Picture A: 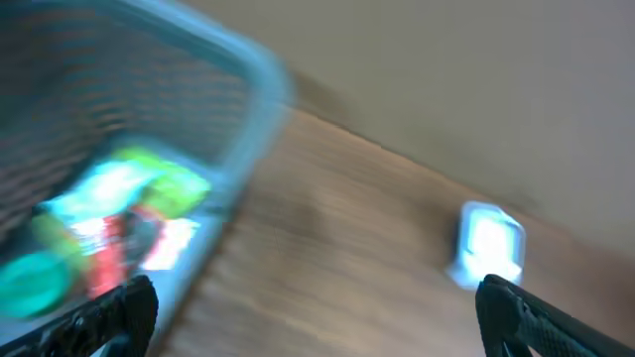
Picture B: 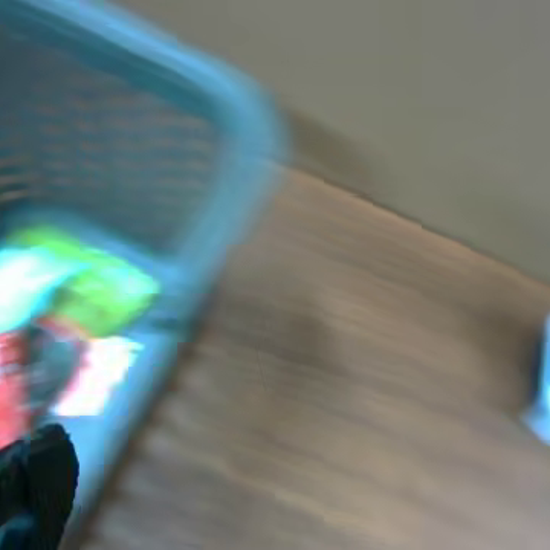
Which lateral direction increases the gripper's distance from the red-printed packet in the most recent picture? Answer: right
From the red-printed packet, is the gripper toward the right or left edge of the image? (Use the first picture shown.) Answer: right
